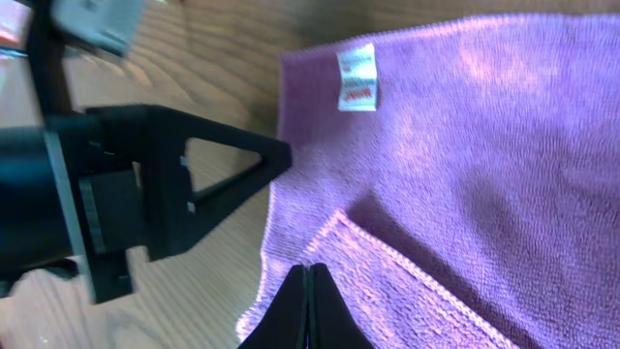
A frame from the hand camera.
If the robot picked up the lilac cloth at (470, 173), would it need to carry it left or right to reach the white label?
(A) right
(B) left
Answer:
B
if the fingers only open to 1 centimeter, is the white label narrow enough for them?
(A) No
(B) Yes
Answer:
A
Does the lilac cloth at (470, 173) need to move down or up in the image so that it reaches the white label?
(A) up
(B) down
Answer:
A
